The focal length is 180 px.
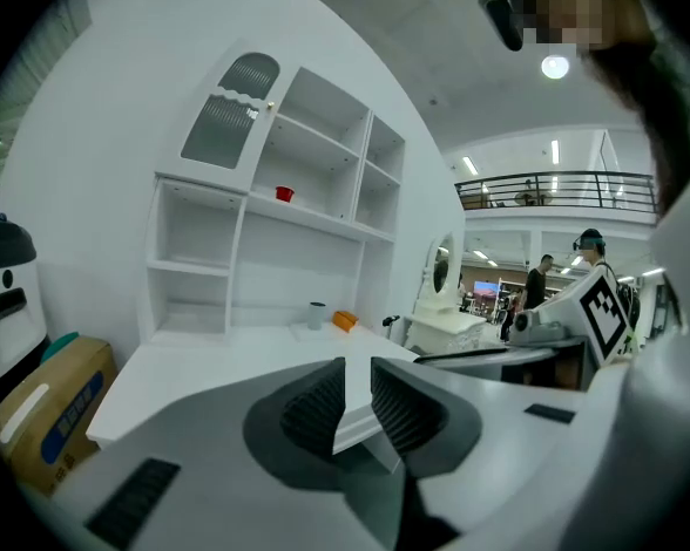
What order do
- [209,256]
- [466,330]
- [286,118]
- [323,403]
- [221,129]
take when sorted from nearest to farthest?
1. [323,403]
2. [221,129]
3. [286,118]
4. [209,256]
5. [466,330]

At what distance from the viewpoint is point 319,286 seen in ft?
3.107

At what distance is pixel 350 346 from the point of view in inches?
28.24

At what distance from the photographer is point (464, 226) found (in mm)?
1980

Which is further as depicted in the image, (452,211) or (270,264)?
(452,211)

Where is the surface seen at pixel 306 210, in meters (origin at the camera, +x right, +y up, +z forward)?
(-0.138, 0.232, 0.606)

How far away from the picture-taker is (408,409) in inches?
2.69

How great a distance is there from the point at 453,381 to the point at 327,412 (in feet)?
0.221

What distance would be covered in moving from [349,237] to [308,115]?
71.2 centimetres

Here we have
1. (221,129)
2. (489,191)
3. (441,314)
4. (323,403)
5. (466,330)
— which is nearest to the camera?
(323,403)

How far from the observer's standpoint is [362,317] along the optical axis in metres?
1.036

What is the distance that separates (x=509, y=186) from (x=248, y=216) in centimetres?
519.6

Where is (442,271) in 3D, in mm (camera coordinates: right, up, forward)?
(1049, 39, 1742)

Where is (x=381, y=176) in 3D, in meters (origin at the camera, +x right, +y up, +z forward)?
(0.182, 0.498, 0.803)

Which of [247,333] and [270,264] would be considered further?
[270,264]

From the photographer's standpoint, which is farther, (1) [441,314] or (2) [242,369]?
(1) [441,314]

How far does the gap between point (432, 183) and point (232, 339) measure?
1860mm

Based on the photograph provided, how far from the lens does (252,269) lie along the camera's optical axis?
0.749 meters

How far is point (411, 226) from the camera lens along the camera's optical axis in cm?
130.0

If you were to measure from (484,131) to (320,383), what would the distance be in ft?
19.095

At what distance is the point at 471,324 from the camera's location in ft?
4.296

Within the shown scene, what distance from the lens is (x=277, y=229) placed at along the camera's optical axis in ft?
2.570

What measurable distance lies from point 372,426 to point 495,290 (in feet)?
21.406
